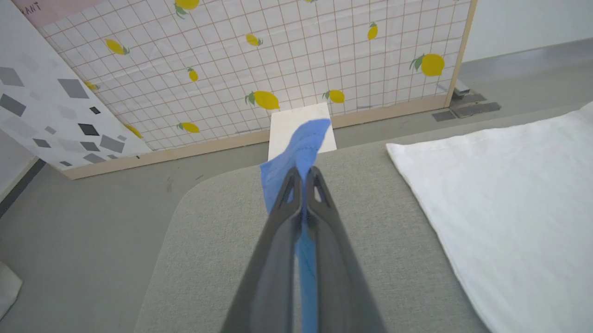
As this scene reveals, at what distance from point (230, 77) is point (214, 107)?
0.15 m

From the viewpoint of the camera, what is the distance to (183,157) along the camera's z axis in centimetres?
109.9

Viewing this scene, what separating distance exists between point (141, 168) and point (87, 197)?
0.973 ft

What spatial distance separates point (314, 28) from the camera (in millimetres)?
682

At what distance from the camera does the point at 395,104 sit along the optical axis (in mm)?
896

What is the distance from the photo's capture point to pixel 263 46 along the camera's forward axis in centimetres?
71.6

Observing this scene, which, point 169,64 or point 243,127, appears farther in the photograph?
point 243,127

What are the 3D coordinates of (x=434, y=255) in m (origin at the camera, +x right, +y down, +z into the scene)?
(0.156, 0.108, 0.252)

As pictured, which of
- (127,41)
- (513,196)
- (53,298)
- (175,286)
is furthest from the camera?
(53,298)

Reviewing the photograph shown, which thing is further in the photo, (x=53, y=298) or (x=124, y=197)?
(x=124, y=197)

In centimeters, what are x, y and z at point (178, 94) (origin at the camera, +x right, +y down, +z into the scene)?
(-43.2, -23.9, 83.1)

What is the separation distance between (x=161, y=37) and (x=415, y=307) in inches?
34.41

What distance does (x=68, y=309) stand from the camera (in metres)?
0.73

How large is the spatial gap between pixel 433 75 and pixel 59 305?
1.57 metres

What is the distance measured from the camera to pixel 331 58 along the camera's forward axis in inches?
29.55

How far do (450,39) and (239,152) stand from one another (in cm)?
89.0

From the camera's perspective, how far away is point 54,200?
1.14 meters

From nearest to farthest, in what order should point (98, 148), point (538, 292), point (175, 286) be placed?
point (538, 292) < point (175, 286) < point (98, 148)

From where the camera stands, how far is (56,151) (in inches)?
39.61

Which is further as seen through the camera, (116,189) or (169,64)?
(116,189)

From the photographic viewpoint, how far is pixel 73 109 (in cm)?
84.2

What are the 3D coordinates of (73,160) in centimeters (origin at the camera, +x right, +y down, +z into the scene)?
(-107.5, 0.5, 106.2)

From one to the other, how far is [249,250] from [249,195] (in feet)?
0.32
